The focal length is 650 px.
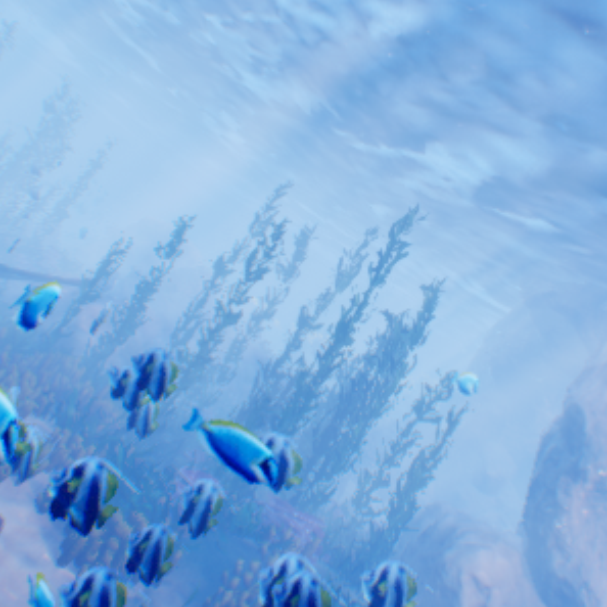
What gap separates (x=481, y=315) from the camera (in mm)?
48034

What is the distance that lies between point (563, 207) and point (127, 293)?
23120 mm

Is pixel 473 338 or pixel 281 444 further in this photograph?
pixel 473 338

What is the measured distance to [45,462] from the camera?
472 inches

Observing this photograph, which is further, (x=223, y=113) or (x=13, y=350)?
(x=223, y=113)

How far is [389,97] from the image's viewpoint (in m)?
20.8

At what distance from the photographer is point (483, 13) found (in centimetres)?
1323

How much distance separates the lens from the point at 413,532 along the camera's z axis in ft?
65.6

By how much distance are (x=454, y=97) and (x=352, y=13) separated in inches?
144

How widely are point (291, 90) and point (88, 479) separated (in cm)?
2421

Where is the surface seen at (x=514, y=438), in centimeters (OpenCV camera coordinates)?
(1120, 689, 3383)

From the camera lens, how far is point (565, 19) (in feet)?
38.4

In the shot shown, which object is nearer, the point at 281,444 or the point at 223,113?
the point at 281,444

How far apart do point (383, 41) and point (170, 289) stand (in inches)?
797

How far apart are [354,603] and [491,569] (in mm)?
4339

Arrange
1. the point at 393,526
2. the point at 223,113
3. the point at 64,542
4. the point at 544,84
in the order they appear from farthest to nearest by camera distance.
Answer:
the point at 223,113 > the point at 393,526 > the point at 544,84 > the point at 64,542

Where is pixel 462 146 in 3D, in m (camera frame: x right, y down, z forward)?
(5.33, -5.25, 20.63)

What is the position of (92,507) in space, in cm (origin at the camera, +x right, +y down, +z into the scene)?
(-141, 138, 490)

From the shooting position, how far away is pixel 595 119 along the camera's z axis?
14.2 meters

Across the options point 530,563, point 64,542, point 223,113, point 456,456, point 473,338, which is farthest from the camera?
point 473,338

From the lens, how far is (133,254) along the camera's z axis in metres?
44.8

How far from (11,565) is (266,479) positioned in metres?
7.74

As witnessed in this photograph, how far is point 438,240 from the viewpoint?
3469 cm
